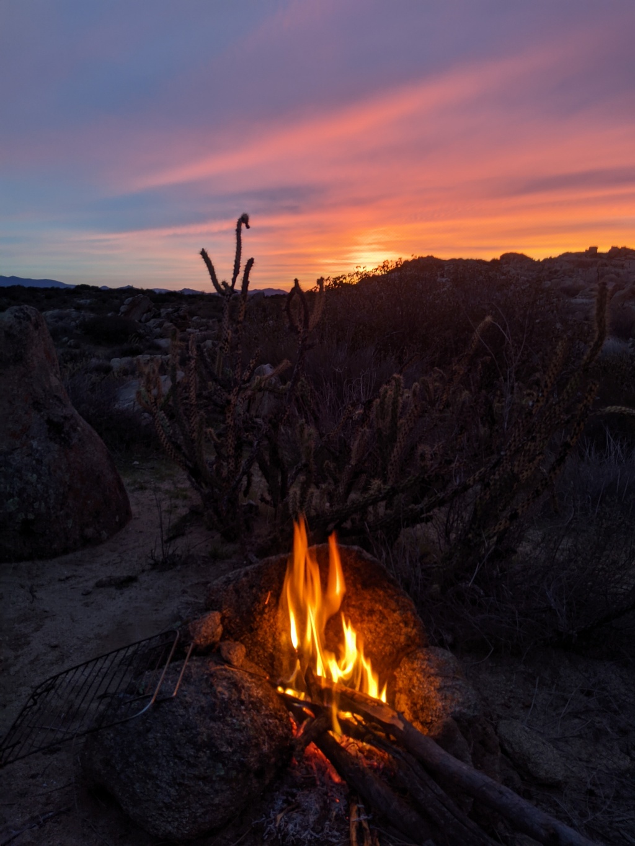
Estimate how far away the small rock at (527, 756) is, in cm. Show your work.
Opposite edges: (497, 727), (564, 779)
Physical span ~ 32.0 cm
Apparent span = sqrt((564 - 497)**2 + (779 - 727)**2) = 85 px
Focal length ~ 550 px
Distance from the camera = focal length * physical span / apparent span = 550 * 32.0 / 85 = 207.1 cm
